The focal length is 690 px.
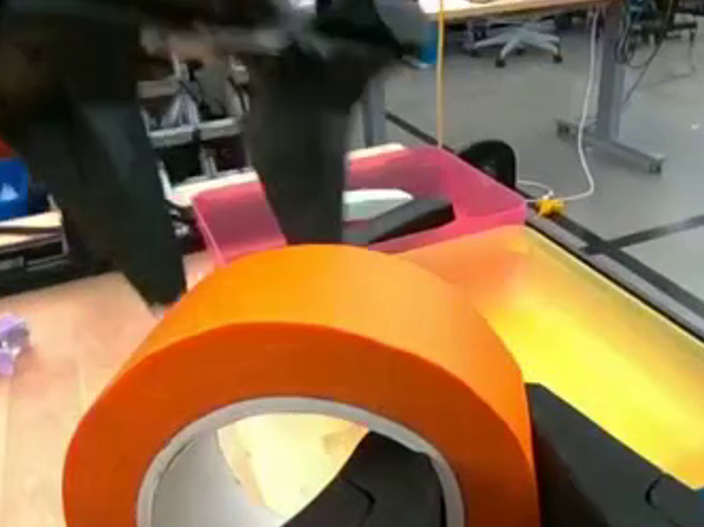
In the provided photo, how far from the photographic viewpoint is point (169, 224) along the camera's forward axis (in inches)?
7.25

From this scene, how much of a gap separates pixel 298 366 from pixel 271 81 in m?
0.179

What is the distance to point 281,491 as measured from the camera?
0.401 metres

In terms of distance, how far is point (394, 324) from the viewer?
0.081m

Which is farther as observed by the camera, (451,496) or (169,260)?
(169,260)

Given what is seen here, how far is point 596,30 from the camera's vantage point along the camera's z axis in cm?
303.0

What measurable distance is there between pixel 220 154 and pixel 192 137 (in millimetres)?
112

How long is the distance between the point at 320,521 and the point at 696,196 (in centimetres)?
297.0

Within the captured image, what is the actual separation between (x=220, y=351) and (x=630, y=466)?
48 millimetres

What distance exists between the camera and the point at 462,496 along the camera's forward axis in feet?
0.261

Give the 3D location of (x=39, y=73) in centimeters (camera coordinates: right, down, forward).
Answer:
(-7.7, -4.7, 17.8)

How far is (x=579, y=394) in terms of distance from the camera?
0.447 m

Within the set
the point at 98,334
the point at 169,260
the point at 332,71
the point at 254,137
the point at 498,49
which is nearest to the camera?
the point at 169,260

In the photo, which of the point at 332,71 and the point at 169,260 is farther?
the point at 332,71

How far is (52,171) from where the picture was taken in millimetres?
192

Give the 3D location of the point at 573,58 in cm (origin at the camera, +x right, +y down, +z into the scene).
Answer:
(153.1, -141.4, 471.1)

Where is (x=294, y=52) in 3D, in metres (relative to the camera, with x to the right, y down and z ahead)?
(-0.018, -0.069, 0.232)

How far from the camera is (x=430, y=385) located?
7.6 cm

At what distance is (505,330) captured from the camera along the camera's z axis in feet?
1.705

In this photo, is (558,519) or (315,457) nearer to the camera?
(558,519)

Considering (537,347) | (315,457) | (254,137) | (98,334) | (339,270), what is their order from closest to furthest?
(339,270) → (254,137) → (315,457) → (537,347) → (98,334)

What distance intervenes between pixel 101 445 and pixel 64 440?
418 millimetres

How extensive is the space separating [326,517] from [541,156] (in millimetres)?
3323
